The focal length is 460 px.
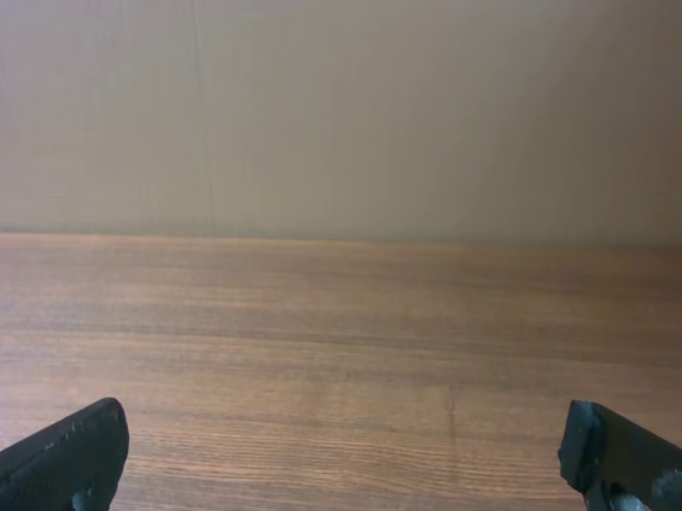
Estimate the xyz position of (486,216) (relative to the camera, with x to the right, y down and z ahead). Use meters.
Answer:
(0.198, -0.053, 0.620)

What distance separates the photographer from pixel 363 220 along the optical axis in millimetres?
638

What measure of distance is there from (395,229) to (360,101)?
0.18 meters

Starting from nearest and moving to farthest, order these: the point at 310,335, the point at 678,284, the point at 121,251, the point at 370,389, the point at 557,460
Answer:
the point at 557,460
the point at 370,389
the point at 310,335
the point at 678,284
the point at 121,251

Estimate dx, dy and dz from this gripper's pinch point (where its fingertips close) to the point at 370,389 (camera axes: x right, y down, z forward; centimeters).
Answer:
(2.2, 7.3, 27.4)

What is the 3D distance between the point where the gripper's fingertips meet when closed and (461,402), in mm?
288

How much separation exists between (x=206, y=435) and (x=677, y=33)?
0.64 meters

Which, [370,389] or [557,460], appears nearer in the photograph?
[557,460]

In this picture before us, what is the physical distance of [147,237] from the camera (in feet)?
2.13

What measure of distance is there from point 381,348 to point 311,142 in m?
0.30

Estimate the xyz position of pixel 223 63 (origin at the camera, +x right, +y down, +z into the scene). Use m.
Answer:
(-0.143, -0.236, 0.566)

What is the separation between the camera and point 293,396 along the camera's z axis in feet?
1.19

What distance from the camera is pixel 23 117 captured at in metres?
0.61

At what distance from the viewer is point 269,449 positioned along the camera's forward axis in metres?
0.32

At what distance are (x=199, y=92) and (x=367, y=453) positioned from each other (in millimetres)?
477

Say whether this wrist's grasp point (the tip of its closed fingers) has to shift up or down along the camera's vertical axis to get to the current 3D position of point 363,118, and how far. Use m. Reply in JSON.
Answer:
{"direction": "up", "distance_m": 0.208}

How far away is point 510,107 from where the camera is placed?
0.56 m

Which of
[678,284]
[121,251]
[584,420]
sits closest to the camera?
[584,420]

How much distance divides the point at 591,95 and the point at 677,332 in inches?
11.49

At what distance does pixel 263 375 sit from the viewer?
1.270 ft

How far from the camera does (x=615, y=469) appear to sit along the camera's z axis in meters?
0.08

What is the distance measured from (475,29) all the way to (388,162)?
7.29 inches

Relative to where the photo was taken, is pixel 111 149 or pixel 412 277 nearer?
pixel 412 277

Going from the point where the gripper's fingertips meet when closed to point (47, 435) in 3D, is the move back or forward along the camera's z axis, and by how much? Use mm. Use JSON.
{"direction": "back", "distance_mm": 21}

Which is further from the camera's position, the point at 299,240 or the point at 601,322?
the point at 299,240

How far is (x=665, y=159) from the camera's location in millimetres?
568

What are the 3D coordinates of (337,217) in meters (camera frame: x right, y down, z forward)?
(-0.004, -0.052, 0.639)
